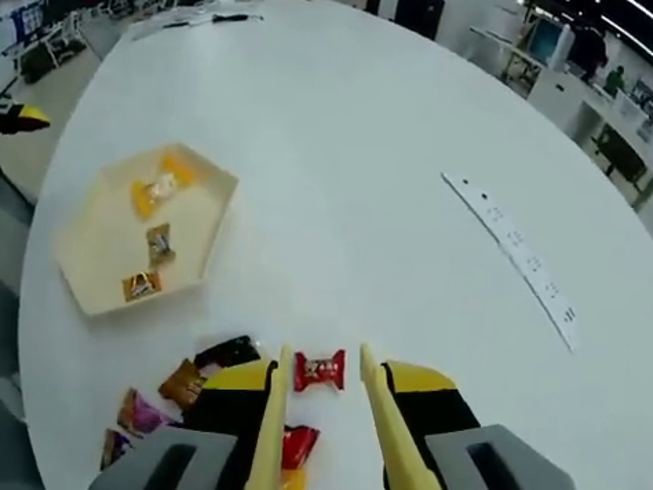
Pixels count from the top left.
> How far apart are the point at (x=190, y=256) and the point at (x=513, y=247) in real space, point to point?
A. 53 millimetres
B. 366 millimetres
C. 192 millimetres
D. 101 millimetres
B
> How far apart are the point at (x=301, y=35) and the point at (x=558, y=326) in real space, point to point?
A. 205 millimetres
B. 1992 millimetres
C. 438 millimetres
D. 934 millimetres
D
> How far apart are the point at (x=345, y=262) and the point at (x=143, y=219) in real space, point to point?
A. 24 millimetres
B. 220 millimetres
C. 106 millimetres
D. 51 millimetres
B
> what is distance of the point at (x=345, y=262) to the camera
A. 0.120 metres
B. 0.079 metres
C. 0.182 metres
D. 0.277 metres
D
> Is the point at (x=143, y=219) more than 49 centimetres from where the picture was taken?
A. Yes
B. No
B
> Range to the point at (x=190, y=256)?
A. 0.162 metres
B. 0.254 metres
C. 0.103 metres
B
